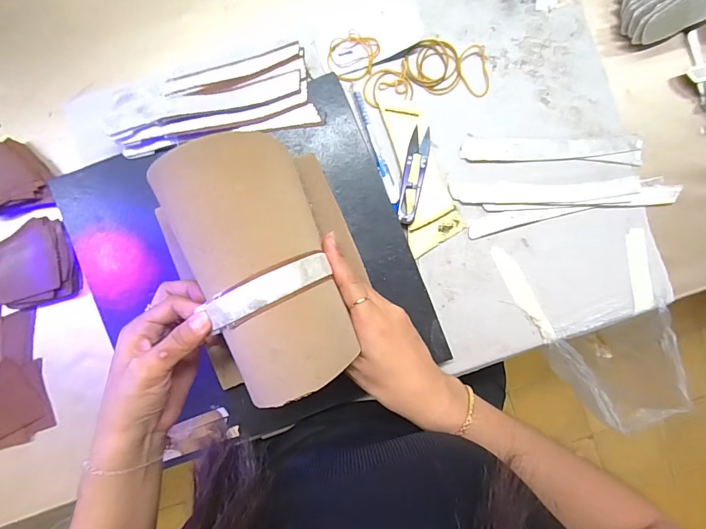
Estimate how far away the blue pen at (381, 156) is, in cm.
40.0
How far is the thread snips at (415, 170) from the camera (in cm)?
39.8
